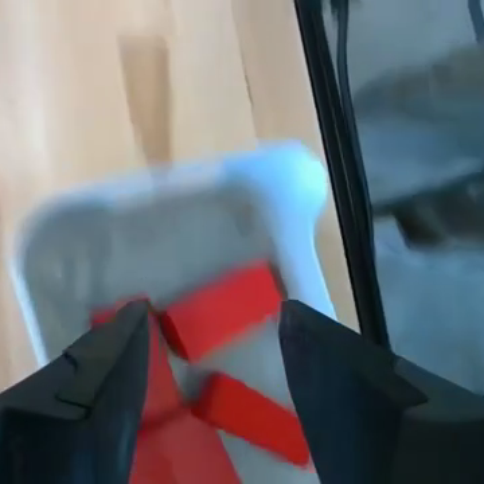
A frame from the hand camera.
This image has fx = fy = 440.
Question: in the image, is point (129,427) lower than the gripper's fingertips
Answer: yes

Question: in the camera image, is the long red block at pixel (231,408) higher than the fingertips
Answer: no

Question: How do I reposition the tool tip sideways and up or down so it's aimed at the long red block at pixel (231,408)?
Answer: 1.6 centimetres right, 10.6 centimetres down

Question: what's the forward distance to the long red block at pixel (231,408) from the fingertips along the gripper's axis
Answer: 9.3 centimetres

